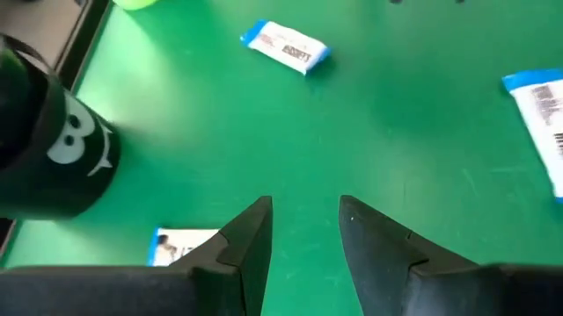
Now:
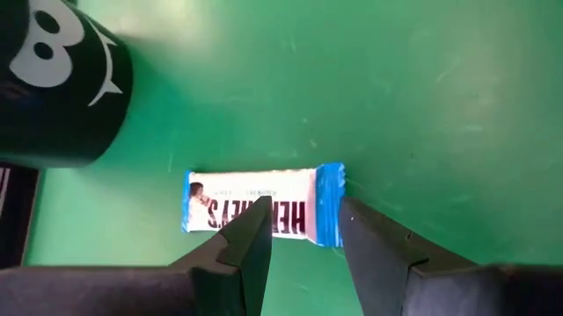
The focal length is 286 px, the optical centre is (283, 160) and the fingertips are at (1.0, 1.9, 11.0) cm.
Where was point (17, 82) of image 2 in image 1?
[46, 161]
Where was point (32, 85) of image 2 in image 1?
[58, 163]
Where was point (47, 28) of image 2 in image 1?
[74, 125]
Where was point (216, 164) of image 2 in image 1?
[178, 223]
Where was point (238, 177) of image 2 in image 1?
[194, 232]
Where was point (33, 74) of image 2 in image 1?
[60, 155]
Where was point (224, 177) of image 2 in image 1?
[185, 231]
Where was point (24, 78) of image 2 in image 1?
[53, 158]
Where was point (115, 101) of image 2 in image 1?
[105, 172]
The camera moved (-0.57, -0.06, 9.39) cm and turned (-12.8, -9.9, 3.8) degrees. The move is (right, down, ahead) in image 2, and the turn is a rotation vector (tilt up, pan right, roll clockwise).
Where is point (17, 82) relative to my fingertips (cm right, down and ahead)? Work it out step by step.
Same point in image 1: (46, 161)
Lens distortion: small
Without the rotation = (46, 161) rotated by (12.8, 9.9, -3.8) degrees = (115, 112)
Disparity in x = 115 − 17 = 98 px
Pixels from centre = 115 − 283 = -168 px
Depth = (focal length × move right − pixels from centre × move ahead) ÷ disparity = (286 × (-0.57) − (-168) × 9.39) ÷ 98 = (-163.02 − (-1577.52)) ÷ 98 = 1414.5 ÷ 98 = 14.4 cm
Right of the camera ≈ -13.6 cm
Down from the camera ≈ -4.0 cm
Offset = (right, down, depth) − fingertips = (-13.6, -4.0, 14.4) − (1.0, 1.9, 11.0) = (-14.6, -5.9, 3.4) cm
Is that point where the fingertips would close? no
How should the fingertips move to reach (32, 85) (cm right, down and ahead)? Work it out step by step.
Same point in image 1: (58, 163)
Lens distortion: small
Without the rotation = (58, 163) rotated by (12.8, 9.9, -3.8) degrees = (125, 113)
Disparity in x = 125 − 32 = 93 px
Pixels from centre = 125 − 283 = -158 px
Depth = (focal length × move right − pixels from centre × move ahead) ÷ disparity = (286 × (-0.57) − (-158) × 9.39) ÷ 93 = (-163.02 − (-1483.62)) ÷ 93 = 1320.6 ÷ 93 = 14.2 cm
Right of the camera ≈ -12.6 cm
Down from the camera ≈ -3.8 cm
Offset = (right, down, depth) − fingertips = (-12.6, -3.8, 14.2) − (1.0, 1.9, 11.0) = (-13.6, -5.7, 3.2) cm
Is that point where the fingertips would close? no
